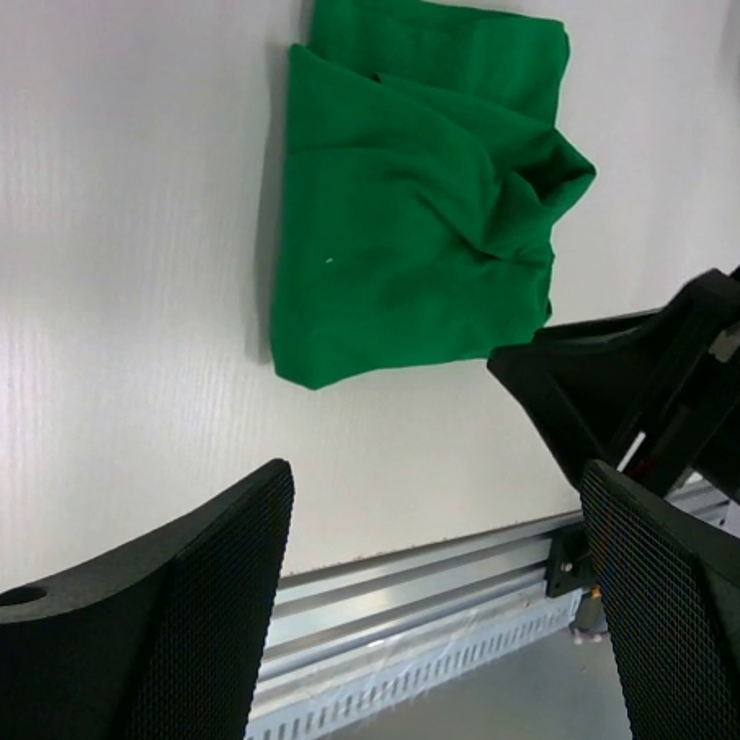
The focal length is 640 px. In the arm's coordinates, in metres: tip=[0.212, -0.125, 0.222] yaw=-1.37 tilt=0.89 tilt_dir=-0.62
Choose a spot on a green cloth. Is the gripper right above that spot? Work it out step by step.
Green cloth: at (432, 172)
Spot straight below the gripper: (131, 328)
Error right in the image ≈ 0.146 m
Error up in the image ≈ 0.070 m
Image right, in the arm's axes = (cos(yaw), sin(yaw)) = (cos(-1.37), sin(-1.37)) = (0.199, -0.980)
Image up, in the arm's axes = (-sin(yaw), cos(yaw)) = (0.980, 0.199)
Move = error right · image right + error up · image up = 0.146 · (0.199, -0.980) + 0.070 · (0.980, 0.199) = (0.098, -0.129) m
Goal = tip + move = (0.212, -0.125) + (0.098, -0.129) = (0.310, -0.254) m
Distance to move = √(0.098² + (-0.129)²) = 0.162 m
Lined up (within 0.02 m)? 0.162 ≥ 0.02, so no
